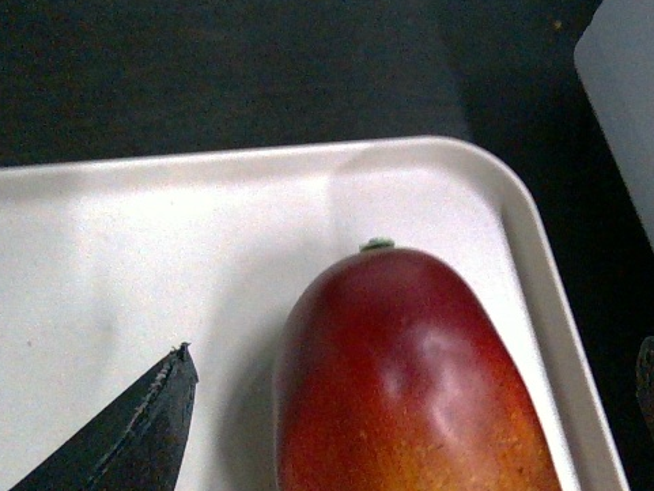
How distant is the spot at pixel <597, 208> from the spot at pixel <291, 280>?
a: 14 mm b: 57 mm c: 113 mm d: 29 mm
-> c
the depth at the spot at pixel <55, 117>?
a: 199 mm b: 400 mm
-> a
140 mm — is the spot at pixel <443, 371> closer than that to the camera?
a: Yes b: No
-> a
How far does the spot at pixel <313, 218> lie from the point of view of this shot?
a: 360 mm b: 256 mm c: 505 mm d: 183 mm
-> d
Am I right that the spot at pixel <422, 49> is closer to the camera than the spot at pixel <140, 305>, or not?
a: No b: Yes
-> a
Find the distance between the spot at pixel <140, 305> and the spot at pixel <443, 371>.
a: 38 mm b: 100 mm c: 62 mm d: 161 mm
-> b
